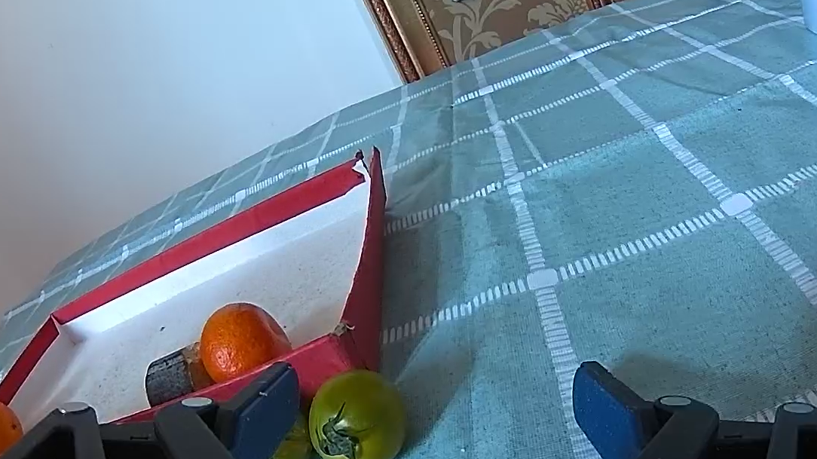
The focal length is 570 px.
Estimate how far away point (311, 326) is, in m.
0.277
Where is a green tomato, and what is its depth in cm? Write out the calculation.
Pixel: (356, 417)
Opposite edges: (308, 420), (405, 420)
Size in pixels = 405 - 308 = 97 px
Real size ≈ 3.1 cm
Distance from the camera = focal length · real size / size in pixels = 570 · 3.1 / 97 = 18.2 cm
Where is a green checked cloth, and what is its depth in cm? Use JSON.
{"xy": [716, 202], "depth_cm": 22.4}
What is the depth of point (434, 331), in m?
0.233
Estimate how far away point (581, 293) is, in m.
0.215
